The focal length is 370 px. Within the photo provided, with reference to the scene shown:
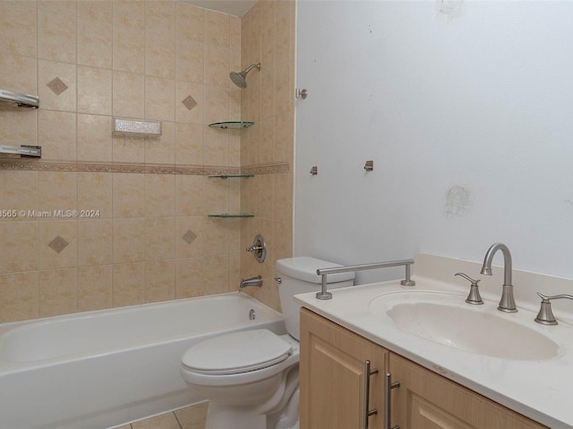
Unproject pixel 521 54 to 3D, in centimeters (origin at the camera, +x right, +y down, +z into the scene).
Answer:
(67, -45, 104)

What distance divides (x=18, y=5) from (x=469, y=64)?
2352 millimetres

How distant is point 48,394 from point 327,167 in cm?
162

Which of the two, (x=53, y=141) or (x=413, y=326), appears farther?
(x=53, y=141)

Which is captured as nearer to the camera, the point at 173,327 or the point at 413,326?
the point at 413,326

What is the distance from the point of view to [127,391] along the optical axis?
1788mm

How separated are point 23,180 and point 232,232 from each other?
1300 mm

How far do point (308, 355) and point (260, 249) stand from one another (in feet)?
4.80

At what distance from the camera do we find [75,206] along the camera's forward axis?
226cm

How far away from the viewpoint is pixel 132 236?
2426mm

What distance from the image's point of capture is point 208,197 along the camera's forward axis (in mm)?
2666

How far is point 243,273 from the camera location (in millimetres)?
2759

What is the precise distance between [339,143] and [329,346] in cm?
106

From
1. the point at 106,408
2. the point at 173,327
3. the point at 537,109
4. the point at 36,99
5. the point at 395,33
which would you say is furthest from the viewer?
the point at 173,327

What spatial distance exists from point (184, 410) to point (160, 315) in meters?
0.69

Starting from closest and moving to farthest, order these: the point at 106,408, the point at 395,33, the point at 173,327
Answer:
the point at 395,33 < the point at 106,408 < the point at 173,327

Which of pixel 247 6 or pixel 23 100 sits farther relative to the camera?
pixel 247 6

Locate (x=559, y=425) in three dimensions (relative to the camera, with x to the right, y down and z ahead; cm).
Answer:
(37, 28, 49)

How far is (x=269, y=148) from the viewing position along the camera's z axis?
2.36 meters

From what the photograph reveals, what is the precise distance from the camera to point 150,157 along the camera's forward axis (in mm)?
2457

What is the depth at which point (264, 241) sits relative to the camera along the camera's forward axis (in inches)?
96.2

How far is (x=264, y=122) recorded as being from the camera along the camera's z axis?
7.93 feet

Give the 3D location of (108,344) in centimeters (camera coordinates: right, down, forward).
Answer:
(-109, 80, 229)
